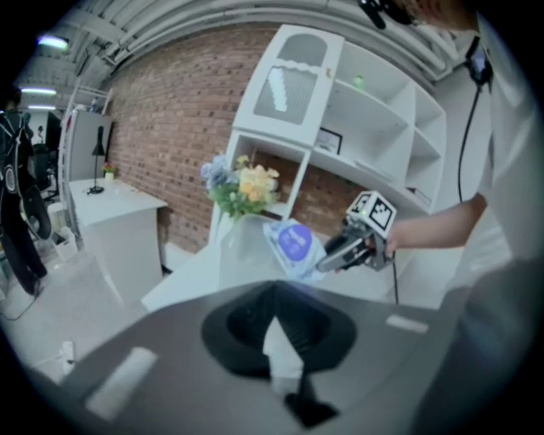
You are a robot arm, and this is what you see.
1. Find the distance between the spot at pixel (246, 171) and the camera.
36.1 centimeters
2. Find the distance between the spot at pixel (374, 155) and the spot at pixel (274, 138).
60.0 centimeters
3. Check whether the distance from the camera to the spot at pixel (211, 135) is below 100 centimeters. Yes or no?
yes
